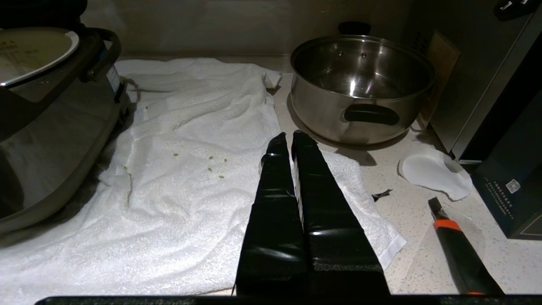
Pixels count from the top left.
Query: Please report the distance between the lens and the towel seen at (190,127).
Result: Close to 514 millimetres.
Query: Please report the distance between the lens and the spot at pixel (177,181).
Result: Close to 421 millimetres.
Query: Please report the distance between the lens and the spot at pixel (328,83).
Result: Close to 588 millimetres.
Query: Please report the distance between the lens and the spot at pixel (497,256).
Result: Close to 357 millimetres.
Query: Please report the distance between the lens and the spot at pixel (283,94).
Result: Close to 611 millimetres.
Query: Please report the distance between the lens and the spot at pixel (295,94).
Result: Close to 500 millimetres.
